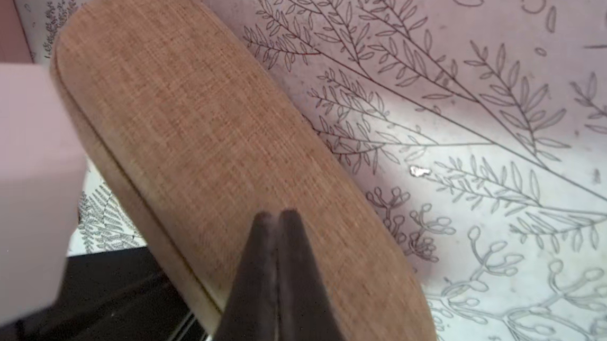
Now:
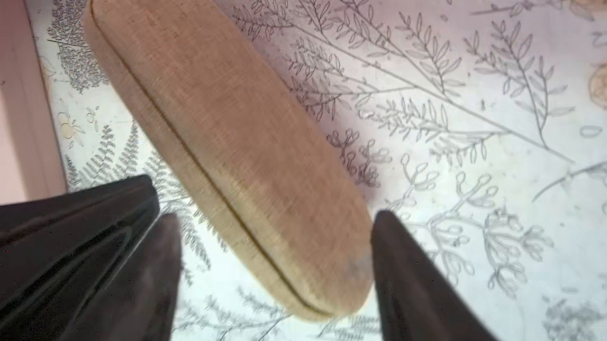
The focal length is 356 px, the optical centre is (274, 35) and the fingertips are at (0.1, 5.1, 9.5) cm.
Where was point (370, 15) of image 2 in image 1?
[427, 43]
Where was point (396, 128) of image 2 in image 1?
[462, 193]
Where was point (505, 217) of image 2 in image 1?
out of view
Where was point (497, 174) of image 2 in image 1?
out of view
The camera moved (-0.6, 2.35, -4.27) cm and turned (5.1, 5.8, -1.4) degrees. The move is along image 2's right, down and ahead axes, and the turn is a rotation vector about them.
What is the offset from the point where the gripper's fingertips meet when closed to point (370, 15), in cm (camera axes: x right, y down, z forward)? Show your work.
Match in image 1: (427, 43)
Lens distortion: small
With the camera's turn undone = (427, 43) rotated by (-5.1, -5.8, 1.4) degrees = (386, 77)
Parallax in y = 77 − 15 = 62 px
Pixels from centre = 77 − 35 = 42 px
Depth = (focal length × move down − pixels from centre × move ahead) ÷ parallax = (356 × 2.35 − 42 × (-4.27)) ÷ 62 = (836.6 − (-179.34)) ÷ 62 = 1015.94 ÷ 62 = 16.4 cm
Right of the camera = (x − centre x) × depth ÷ focal length = (370 − 274) × 16.4 ÷ 356 = 4.4 cm
Down from the camera = (y − centre y) × depth ÷ focal length = (15 − 35) × 16.4 ÷ 356 = -0.9 cm
Offset = (right, down, depth) − fingertips = (4.4, -0.9, 16.4) − (0.1, 5.1, 9.5) = (4.3, -6.0, 6.9) cm
If I closed now, would that point be between the fingertips? no
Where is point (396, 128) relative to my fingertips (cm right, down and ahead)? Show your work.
Match in image 1: (462, 193)
Lens distortion: small
With the camera's turn undone = (462, 193) rotated by (-5.1, -5.8, 1.4) degrees = (421, 228)
Parallax in y = 228 − 128 = 100 px
Pixels from centre = 228 − 35 = 193 px
Depth = (focal length × move down − pixels from centre × move ahead) ÷ parallax = (356 × 2.35 − 193 × (-4.27)) ÷ 100 = (836.6 − (-824.11)) ÷ 100 = 1660.71 ÷ 100 = 16.6 cm
Right of the camera ≈ 5.7 cm
Down from the camera ≈ 4.0 cm
Offset = (right, down, depth) − fingertips = (5.7, 4.0, 16.6) − (0.1, 5.1, 9.5) = (5.6, -1.1, 7.1) cm
If I closed now, would that point be between the fingertips? no
